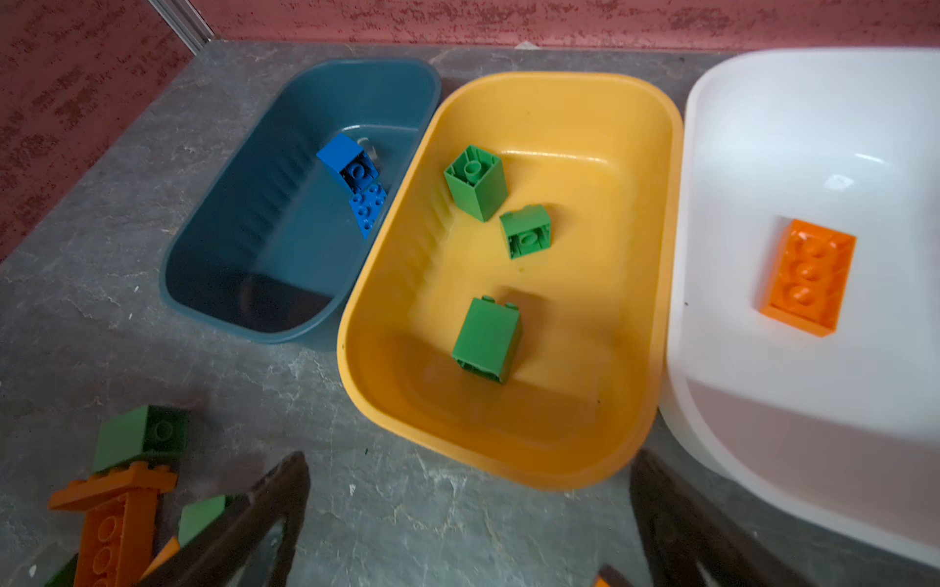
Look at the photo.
**Question:** If you cut out the green lego located at (x=491, y=333) and the orange lego located at (x=804, y=294) and pasted them in a row keeping their left-to-right order, which would be leftmost, the orange lego located at (x=804, y=294) or the green lego located at (x=491, y=333)?
**Answer:** The green lego.

**Question:** In an upside-down mirrored copy of this picture, flipped only top to bottom, which half holds the orange lego located at (x=804, y=294): right or left?
**Answer:** Right.

